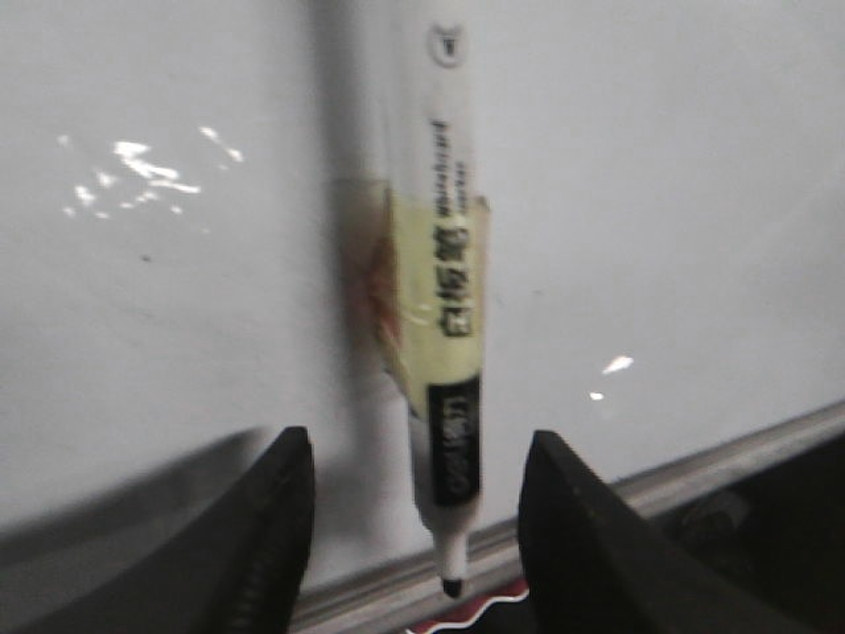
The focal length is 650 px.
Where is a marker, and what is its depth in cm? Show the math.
Pixel: (432, 340)
Opposite edges: (392, 297), (483, 299)
Apparent size = √((483 - 392)² + (299 - 297)²) = 91 px
Real size ≈ 1.7 cm
Depth = focal length · real size / apparent size = 650 · 1.7 / 91 = 12.1 cm
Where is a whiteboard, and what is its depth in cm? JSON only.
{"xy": [194, 164], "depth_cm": 10.7}
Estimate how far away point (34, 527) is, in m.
0.111
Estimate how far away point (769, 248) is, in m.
0.242
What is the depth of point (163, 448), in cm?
12.0
